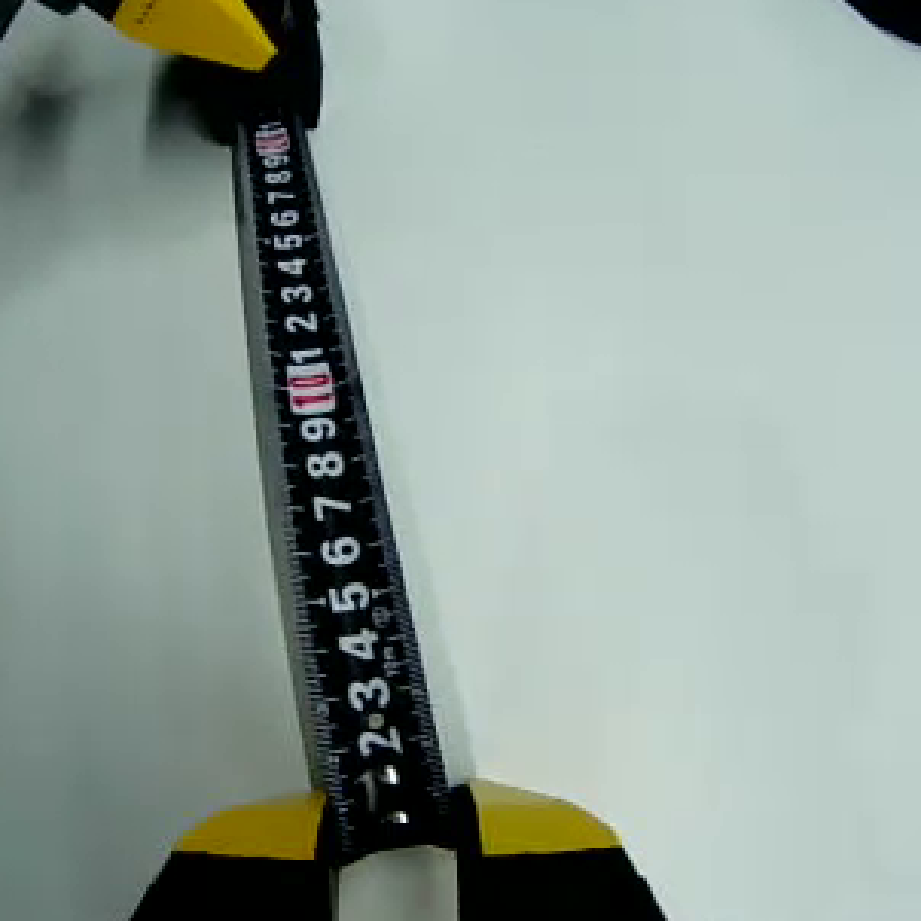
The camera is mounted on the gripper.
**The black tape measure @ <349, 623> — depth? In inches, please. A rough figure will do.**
That's 5 in.

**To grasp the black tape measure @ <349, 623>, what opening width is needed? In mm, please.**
25 mm or so.

